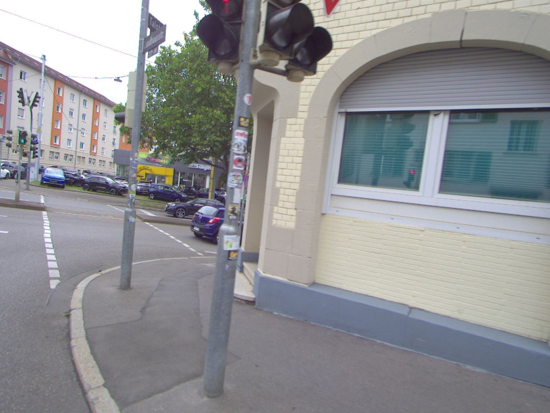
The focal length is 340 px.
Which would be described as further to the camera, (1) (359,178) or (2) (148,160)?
(2) (148,160)

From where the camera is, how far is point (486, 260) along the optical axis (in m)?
3.42

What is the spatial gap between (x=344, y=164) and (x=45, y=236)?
879 centimetres

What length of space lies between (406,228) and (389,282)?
61 cm

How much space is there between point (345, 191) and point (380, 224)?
0.56 meters

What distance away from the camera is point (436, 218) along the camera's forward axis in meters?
3.66

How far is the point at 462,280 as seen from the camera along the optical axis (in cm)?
353

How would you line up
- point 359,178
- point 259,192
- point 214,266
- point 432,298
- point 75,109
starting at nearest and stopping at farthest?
1. point 432,298
2. point 359,178
3. point 259,192
4. point 214,266
5. point 75,109

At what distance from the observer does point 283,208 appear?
4.32 m

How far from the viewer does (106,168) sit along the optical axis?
2982 inches

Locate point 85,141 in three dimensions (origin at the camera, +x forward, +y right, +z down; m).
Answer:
(67.08, -38.20, -12.56)

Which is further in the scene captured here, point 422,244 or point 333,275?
point 333,275

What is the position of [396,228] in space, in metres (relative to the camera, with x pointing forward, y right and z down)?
(3.84, 1.36, 0.24)

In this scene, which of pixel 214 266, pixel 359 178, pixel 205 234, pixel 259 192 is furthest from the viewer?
pixel 205 234

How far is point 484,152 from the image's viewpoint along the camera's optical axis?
11.5ft

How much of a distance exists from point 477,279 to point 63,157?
7129cm

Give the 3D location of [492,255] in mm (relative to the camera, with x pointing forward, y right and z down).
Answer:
(3380, 2115, 461)

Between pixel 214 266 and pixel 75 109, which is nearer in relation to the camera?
pixel 214 266

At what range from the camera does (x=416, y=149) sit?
150 inches

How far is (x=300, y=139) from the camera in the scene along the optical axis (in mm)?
4207

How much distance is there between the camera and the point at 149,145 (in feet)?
89.0

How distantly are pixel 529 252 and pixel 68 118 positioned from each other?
7263 centimetres

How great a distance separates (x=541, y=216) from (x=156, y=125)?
1080 inches
